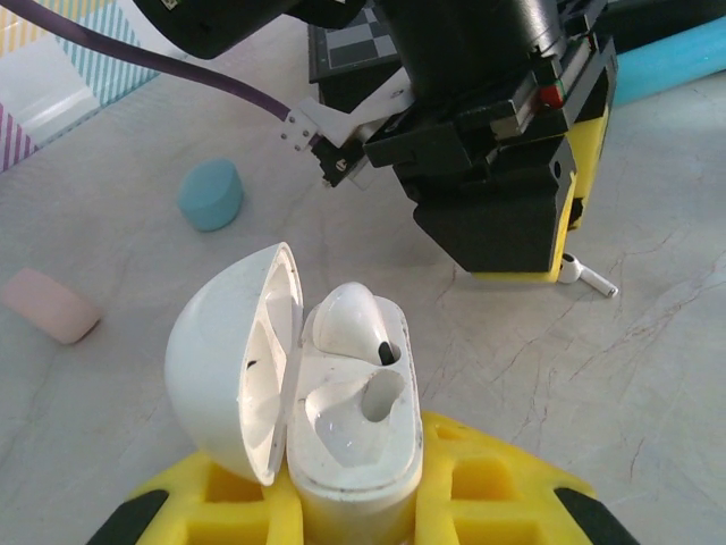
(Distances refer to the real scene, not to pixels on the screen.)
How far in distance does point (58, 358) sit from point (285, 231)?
15.7 cm

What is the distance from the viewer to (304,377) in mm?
72

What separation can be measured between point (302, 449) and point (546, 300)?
0.633ft

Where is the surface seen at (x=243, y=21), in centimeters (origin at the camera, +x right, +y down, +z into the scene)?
(-4.1, -9.1, 15.9)

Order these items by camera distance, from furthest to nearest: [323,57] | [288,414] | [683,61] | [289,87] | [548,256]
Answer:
[289,87]
[323,57]
[683,61]
[548,256]
[288,414]

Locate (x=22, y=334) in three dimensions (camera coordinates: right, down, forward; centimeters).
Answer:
(-21.6, 3.9, 28.4)

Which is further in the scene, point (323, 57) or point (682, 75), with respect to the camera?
point (323, 57)

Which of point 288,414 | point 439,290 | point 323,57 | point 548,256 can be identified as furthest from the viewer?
point 323,57

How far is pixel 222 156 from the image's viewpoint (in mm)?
383

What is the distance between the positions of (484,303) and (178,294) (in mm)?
185

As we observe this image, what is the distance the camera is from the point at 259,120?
415 mm

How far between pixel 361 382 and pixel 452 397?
0.141 metres

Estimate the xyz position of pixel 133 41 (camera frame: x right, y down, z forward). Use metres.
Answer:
(-0.276, -0.287, 0.545)

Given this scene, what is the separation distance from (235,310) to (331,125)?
0.165 meters

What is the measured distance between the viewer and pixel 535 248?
0.165 m

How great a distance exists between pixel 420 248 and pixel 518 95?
138 mm

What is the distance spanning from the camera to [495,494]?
0.066m

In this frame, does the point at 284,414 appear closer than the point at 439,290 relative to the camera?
Yes

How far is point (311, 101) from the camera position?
0.713ft

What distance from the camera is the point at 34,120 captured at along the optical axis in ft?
1.589

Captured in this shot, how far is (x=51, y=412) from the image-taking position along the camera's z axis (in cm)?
23.8

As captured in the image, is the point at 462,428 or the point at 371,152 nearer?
the point at 462,428

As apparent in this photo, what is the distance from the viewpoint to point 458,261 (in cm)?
19.5
